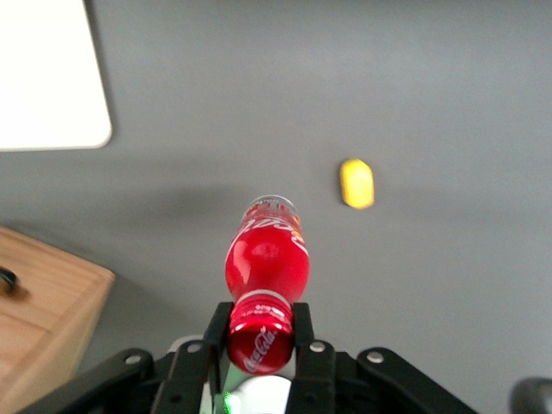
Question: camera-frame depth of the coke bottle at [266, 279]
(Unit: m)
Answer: About 0.160 m.

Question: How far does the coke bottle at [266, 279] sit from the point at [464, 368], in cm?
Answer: About 79.3 cm apart.

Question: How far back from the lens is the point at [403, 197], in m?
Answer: The depth is 0.585 m.

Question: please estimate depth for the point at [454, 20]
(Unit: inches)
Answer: Depth: 19.1 in.

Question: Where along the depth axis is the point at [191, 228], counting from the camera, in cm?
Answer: About 59.2 cm from the camera.

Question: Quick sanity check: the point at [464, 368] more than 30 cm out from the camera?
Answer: Yes

